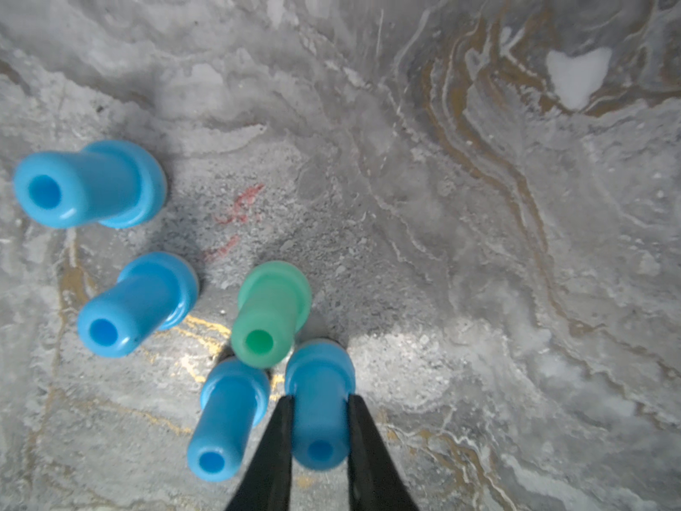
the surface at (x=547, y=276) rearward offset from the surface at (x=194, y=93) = 3cm
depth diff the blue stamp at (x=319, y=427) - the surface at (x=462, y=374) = -5cm
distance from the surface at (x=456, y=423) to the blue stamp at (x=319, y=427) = 9cm
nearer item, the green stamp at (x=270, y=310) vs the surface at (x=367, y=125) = the green stamp at (x=270, y=310)
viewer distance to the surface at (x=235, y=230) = 11cm
